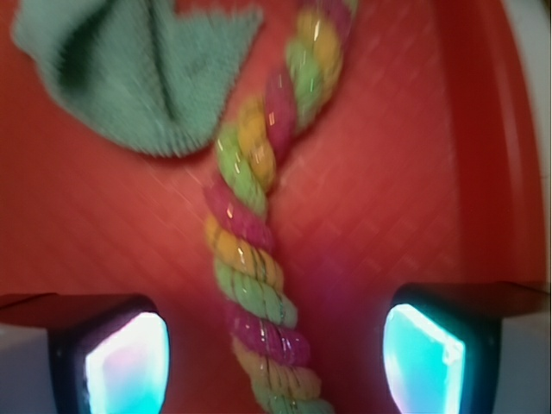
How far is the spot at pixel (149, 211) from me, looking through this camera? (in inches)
3.9 inches

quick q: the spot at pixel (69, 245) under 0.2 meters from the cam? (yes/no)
Yes

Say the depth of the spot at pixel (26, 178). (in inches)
3.9 inches

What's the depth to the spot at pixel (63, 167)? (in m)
0.099 meters

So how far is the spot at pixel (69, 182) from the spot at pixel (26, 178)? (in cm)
1.8 centimeters

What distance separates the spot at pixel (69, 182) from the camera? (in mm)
99 millimeters

